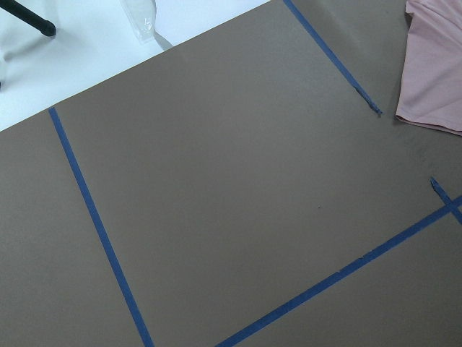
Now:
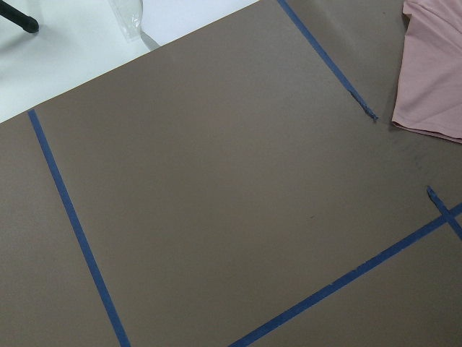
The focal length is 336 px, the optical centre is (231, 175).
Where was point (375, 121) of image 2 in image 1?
[379, 115]
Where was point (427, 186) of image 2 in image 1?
[431, 178]
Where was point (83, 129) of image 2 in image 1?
[100, 125]
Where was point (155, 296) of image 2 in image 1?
[170, 282]
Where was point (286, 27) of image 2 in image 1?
[293, 27]
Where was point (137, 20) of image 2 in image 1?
[150, 23]
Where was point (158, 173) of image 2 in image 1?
[172, 167]
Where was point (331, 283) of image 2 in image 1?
[338, 270]
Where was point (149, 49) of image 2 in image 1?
[162, 49]
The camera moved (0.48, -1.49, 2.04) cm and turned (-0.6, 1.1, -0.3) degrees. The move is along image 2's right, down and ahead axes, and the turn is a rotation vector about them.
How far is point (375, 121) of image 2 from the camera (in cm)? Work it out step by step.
In image 1: (379, 115)
Lens distortion: small
Corrected for the turn = (379, 115) rotated by (0.6, -1.1, 0.3) degrees = (372, 113)
Disparity in y = 113 - 121 = -8 px, too small to triangulate
Depth by eye ~ 45.0 cm
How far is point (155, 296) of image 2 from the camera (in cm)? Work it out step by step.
In image 1: (170, 282)
Lens distortion: small
Corrected for the turn = (170, 282) rotated by (0.6, -1.1, 0.3) degrees = (163, 278)
Disparity in y = 278 - 296 = -18 px
Pixels from centre = 278 - 175 = 103 px
Depth = (focal length * move down - pixels from centre * move ahead) / disparity = (336 * (-1.49) - 103 * 2.04) / (-18) = (-500.64 - 210.12) / (-18) = -710.76 / (-18) = 39.5 cm
